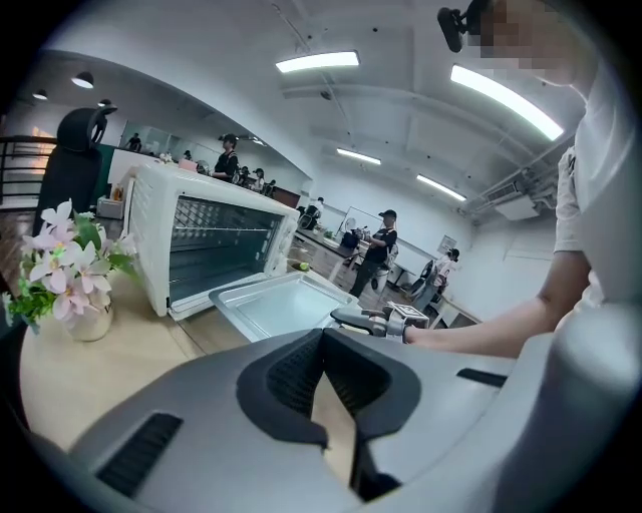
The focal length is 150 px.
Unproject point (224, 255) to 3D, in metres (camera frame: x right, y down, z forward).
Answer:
(-0.338, -0.003, 0.476)

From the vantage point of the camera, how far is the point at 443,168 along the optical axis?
2.702 meters

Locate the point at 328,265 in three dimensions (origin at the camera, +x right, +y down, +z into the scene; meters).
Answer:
(0.179, 0.200, 3.720)

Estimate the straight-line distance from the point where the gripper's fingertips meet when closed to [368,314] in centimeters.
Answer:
19.0

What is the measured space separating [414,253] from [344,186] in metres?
3.128

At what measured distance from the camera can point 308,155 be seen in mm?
4382

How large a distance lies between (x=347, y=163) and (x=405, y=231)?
297.4cm

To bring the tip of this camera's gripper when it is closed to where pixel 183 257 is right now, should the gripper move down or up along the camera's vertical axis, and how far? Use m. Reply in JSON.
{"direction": "up", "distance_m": 0.053}

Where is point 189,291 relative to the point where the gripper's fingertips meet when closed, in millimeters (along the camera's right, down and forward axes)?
(-294, 21, 153)

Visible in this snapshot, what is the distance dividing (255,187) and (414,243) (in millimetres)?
4867

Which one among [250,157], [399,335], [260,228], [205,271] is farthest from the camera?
[250,157]

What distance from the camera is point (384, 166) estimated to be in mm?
3977

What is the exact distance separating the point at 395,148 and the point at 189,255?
437.3 centimetres

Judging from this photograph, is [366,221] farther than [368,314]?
Yes

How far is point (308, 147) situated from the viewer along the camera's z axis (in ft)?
13.699

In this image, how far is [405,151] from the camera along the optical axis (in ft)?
9.674

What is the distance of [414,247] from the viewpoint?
4.196m

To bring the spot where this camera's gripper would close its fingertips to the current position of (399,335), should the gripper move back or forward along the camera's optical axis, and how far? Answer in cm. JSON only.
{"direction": "forward", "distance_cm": 10.9}

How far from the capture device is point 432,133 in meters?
2.018

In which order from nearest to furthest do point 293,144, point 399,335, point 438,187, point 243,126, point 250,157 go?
point 399,335
point 243,126
point 438,187
point 293,144
point 250,157

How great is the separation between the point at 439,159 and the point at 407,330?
414.2cm

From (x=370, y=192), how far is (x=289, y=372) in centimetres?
517.5

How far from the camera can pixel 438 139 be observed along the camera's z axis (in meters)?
2.063

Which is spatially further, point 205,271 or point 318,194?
point 318,194

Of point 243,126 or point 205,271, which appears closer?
point 205,271

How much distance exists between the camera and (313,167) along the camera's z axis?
489.5 centimetres

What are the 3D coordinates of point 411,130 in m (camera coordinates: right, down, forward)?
(1.801, -2.522, 2.224)
